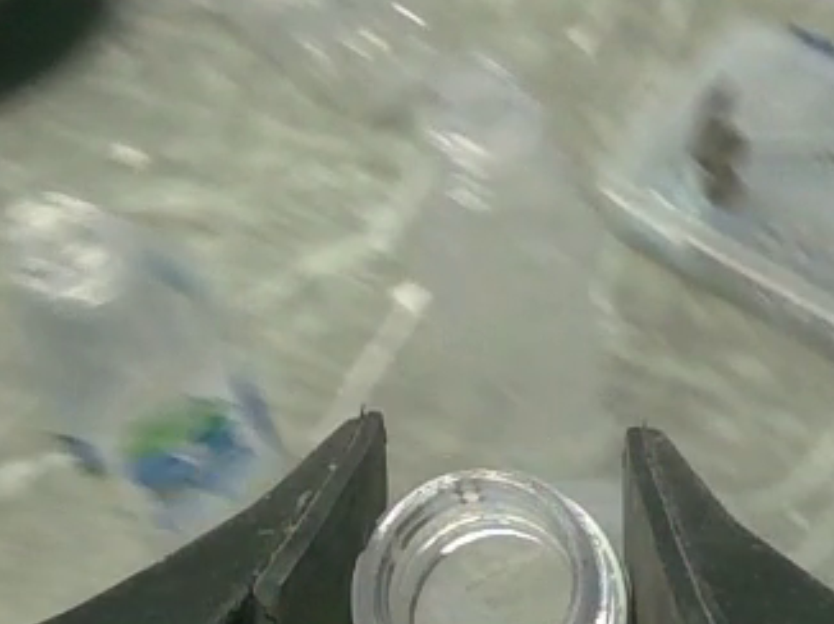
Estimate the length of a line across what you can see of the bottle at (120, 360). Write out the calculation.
Actual size ≈ 5.7 cm
Endpoints: (42, 400), (215, 312)
Size in the image = sqrt((215 - 42)^2 + (400 - 312)^2) = 194 px
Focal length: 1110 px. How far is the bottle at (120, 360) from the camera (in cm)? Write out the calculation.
Distance = focal length * actual size / size in the image = 1110 * 5.7 / 194 = 32.6 cm
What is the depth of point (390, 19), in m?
0.635
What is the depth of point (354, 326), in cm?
51.8
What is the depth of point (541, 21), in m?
0.635
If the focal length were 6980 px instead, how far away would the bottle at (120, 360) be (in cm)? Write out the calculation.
Distance = focal length * actual size / size in the image = 6980 * 5.7 / 194 = 205.1 cm
